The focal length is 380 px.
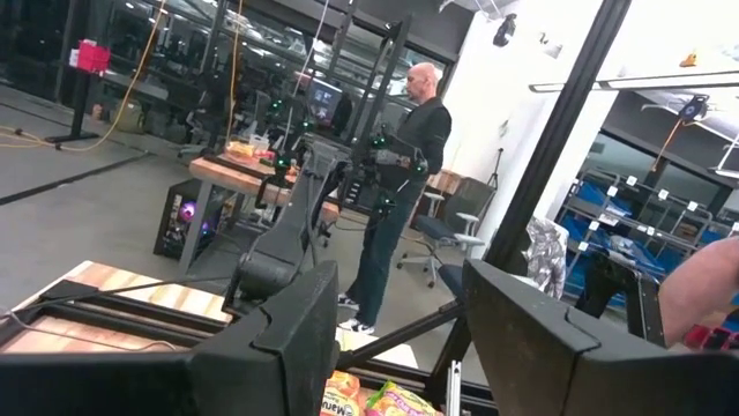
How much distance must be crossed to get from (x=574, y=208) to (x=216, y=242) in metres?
4.10

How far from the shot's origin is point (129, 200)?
120.74 inches

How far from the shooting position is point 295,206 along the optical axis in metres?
0.51

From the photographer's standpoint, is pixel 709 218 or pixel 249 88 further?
pixel 709 218

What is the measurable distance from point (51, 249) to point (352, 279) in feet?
6.58

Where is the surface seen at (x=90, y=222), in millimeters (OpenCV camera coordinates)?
(-1929, 73, 2541)

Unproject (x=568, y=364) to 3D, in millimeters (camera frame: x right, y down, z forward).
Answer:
(32, 25, 60)

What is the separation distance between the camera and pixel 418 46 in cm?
418.5

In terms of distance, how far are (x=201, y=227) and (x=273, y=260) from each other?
170.1cm

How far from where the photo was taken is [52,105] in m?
4.28

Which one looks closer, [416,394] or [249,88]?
[416,394]

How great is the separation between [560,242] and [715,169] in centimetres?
356.2

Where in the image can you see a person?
[404,197]

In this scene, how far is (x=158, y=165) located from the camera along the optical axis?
161.21 inches

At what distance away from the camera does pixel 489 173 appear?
416.8 centimetres

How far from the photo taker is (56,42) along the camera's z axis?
13.324 ft

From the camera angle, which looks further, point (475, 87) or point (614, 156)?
point (614, 156)

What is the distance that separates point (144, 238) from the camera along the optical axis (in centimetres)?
258.3
